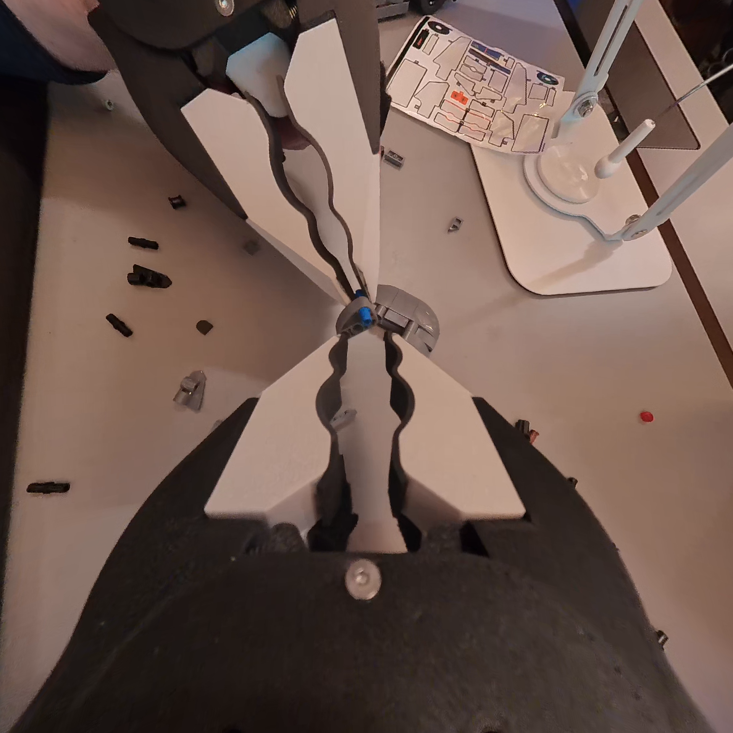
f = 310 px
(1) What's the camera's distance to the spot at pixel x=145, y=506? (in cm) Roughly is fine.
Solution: 6 centimeters
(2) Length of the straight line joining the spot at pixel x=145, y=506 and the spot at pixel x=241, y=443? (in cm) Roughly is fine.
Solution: 2 centimeters
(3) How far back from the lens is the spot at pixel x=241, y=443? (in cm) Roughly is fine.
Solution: 8 centimeters
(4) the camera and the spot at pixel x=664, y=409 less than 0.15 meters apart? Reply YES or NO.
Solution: NO
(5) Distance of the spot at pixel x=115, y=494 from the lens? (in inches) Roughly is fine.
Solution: 7 inches
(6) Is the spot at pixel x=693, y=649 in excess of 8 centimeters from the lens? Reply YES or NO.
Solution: YES
